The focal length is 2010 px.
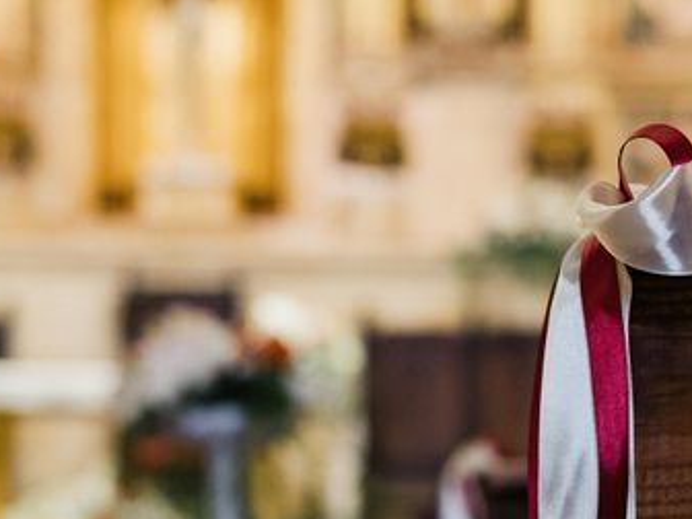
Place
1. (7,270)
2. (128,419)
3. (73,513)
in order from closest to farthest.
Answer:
(128,419) → (73,513) → (7,270)

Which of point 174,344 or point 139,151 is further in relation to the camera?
point 139,151

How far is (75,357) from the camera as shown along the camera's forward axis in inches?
405

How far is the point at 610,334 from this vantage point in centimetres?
183

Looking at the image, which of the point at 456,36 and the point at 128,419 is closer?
the point at 128,419

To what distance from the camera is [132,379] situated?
450cm

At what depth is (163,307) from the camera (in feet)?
34.0

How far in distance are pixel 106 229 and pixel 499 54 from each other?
226 cm

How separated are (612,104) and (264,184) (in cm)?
195

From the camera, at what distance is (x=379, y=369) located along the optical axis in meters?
9.71

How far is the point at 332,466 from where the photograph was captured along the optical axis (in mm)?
9150

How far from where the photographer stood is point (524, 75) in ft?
34.9

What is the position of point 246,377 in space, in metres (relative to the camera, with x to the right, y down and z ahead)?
(-0.22, 0.27, 4.52)

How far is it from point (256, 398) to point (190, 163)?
6.26m

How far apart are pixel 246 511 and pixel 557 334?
8.89 ft

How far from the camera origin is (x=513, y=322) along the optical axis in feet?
33.0

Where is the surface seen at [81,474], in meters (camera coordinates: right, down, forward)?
(-1.34, 1.09, 10.24)

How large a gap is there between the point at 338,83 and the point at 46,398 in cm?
263

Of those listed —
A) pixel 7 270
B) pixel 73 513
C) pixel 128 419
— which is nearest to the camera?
pixel 128 419

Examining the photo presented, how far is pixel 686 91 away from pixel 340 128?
1857 millimetres

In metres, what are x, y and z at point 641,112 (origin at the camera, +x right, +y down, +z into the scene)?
(1.58, -0.79, 10.75)

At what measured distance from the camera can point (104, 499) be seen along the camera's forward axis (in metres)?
8.47

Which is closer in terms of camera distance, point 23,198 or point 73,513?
point 73,513
